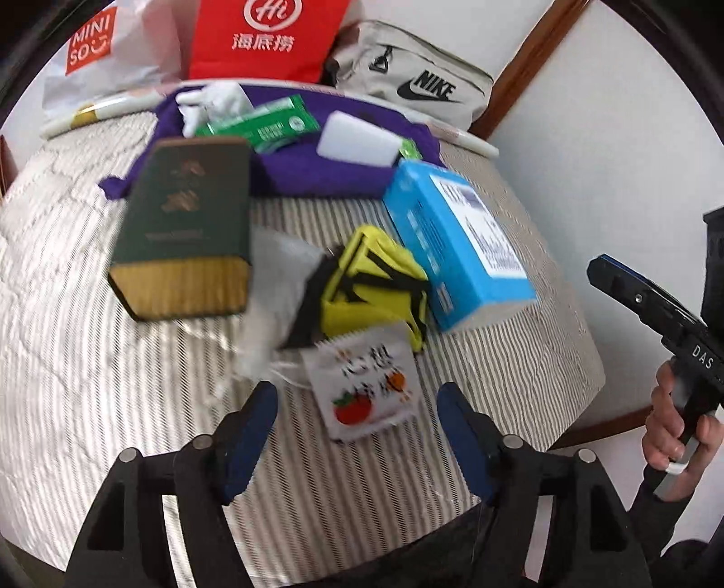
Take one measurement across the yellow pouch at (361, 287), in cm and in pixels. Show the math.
Physical size ~ 9.5 cm
Edges: (306, 286), (429, 289)
Apparent size = sqrt((429 - 306)**2 + (289 - 286)**2) = 123 px
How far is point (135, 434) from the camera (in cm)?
11.1
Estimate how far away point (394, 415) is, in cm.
16.3
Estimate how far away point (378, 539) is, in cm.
13.3
